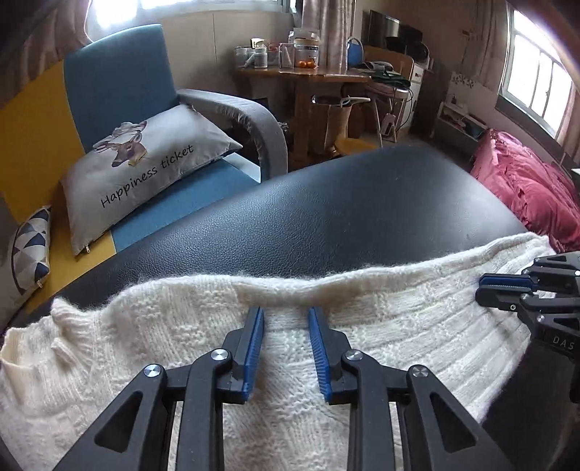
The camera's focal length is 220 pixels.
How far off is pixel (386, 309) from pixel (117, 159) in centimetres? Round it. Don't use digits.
sixty-four centimetres
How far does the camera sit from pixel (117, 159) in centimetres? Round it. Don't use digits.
forty-two centimetres
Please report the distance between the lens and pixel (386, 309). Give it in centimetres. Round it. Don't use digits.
twelve centimetres
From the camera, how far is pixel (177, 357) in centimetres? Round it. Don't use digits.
ten centimetres
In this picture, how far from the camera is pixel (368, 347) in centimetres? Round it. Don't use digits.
eleven centimetres
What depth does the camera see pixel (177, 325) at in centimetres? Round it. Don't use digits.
eleven centimetres
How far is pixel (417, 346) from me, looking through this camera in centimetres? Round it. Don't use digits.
eleven centimetres
